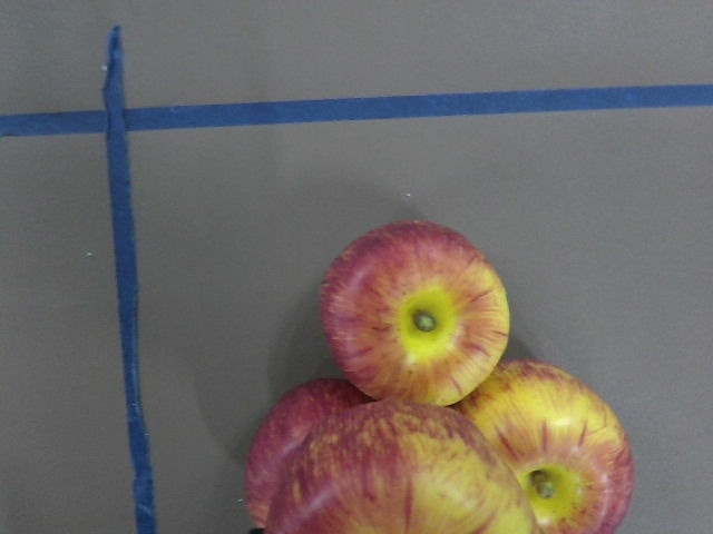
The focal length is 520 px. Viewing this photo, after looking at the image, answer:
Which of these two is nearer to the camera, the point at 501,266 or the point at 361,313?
the point at 361,313

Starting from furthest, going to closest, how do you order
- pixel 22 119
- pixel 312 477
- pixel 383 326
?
pixel 22 119
pixel 383 326
pixel 312 477

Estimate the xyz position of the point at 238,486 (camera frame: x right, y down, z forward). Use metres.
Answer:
(-0.054, 0.100, 0.236)

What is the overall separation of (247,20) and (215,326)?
134 mm

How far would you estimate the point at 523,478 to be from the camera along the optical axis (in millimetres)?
184

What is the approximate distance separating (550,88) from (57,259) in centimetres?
23.1

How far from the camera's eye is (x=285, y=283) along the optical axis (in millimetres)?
230

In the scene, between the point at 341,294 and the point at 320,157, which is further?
the point at 320,157

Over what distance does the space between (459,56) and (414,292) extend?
117 millimetres

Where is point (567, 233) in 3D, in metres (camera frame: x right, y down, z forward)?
(0.094, -0.016, 0.231)

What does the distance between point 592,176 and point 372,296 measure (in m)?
0.125

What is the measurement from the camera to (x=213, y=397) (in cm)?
23.2

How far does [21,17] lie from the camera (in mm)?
222

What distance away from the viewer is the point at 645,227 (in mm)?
231

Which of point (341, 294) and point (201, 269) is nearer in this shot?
point (341, 294)

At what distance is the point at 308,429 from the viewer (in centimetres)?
18.0

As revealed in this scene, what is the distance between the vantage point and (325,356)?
9.16 inches

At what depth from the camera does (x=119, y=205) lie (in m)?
0.226

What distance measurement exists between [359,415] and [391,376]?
1.21 inches

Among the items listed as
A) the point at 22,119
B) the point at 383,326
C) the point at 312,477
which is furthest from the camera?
the point at 22,119

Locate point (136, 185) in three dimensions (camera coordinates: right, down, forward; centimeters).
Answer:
(-9.6, -3.7, 22.6)

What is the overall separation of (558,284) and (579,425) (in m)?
0.072

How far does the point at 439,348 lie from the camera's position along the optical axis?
0.565ft
